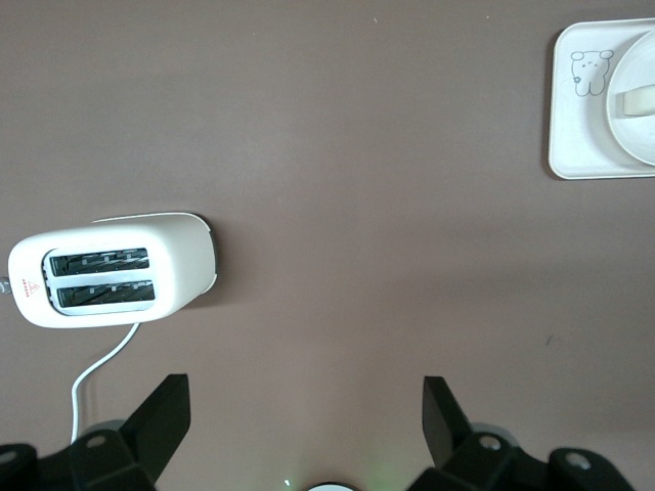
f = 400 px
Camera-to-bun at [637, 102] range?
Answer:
57.9 centimeters
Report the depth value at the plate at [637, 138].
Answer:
59.0 centimeters
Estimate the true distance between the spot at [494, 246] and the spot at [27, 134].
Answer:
76.6 centimeters
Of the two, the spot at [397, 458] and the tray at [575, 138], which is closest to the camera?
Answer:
The tray at [575, 138]
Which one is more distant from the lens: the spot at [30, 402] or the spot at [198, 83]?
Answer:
The spot at [30, 402]
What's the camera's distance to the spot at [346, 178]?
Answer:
62.0 centimeters
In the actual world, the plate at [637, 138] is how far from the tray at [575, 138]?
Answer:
9.0 centimeters
